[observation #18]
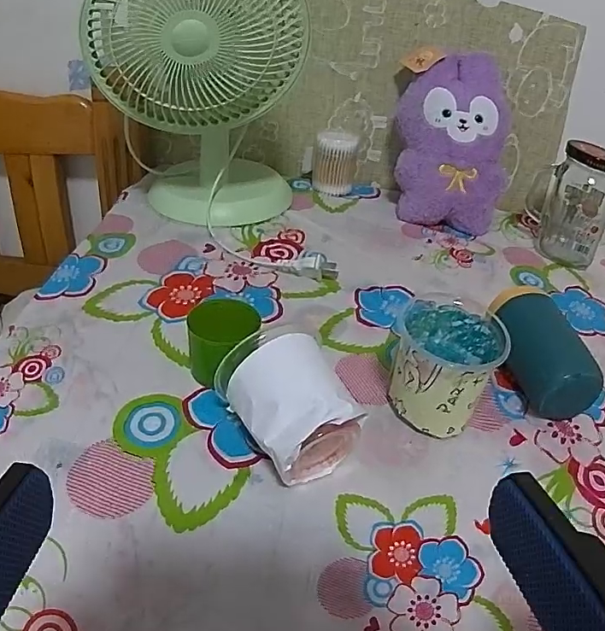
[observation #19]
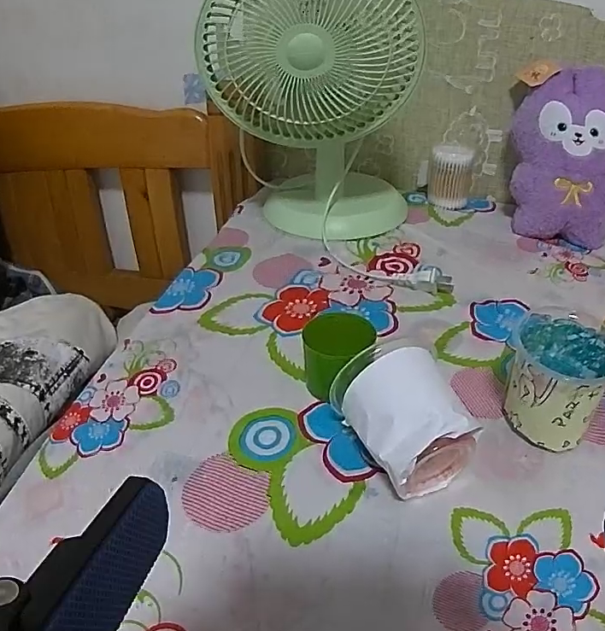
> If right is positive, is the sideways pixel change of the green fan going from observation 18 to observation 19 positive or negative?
positive
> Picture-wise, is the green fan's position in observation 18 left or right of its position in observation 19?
left
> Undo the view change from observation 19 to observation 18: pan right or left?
left
